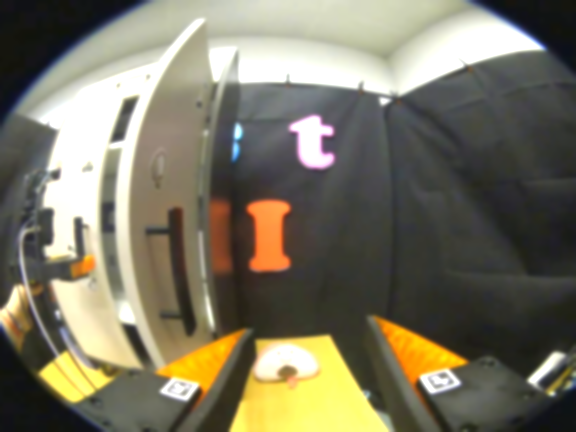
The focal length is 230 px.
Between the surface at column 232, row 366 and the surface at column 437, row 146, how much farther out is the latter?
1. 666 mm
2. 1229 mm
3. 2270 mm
1. 666 mm
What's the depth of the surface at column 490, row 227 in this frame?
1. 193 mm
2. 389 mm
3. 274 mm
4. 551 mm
4. 551 mm
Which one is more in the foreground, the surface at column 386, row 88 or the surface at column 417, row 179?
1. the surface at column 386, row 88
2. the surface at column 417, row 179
2. the surface at column 417, row 179
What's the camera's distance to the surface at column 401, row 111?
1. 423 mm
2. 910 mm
2. 910 mm
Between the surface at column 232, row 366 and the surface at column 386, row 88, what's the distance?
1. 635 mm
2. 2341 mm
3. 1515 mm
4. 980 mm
3. 1515 mm
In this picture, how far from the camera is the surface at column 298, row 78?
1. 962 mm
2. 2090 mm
1. 962 mm
